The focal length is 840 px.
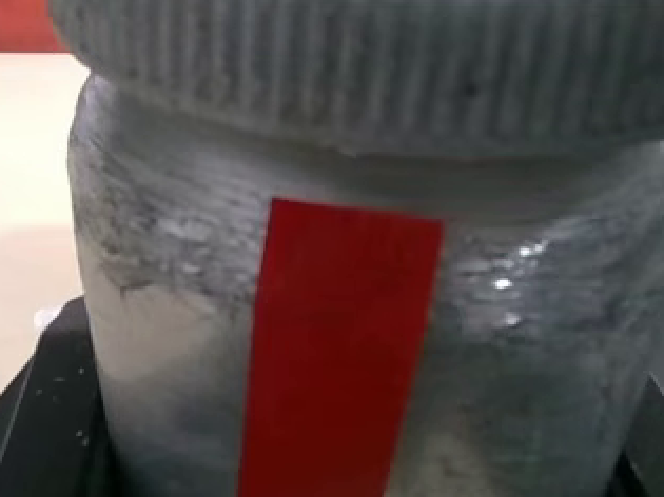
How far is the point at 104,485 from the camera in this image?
0.207 ft

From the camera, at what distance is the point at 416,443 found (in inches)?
2.24

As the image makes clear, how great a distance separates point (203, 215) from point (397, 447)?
0.020 metres

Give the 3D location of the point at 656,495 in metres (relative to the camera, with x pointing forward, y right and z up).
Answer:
(0.063, 0.024, -0.018)

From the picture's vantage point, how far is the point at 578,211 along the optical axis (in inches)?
2.24

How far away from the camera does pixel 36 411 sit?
0.213 feet

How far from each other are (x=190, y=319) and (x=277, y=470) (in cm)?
1.2

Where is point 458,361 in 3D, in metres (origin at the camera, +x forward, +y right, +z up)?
(0.056, 0.008, -0.007)

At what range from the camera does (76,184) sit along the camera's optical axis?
0.200ft

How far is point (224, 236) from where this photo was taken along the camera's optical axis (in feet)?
0.180

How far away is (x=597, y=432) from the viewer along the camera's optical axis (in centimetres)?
6.1

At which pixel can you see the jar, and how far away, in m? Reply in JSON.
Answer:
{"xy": [382, 443], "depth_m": 0.057}

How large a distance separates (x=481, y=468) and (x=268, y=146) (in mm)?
27

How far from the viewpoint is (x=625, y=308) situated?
0.195 ft

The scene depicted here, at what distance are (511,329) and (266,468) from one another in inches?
0.75
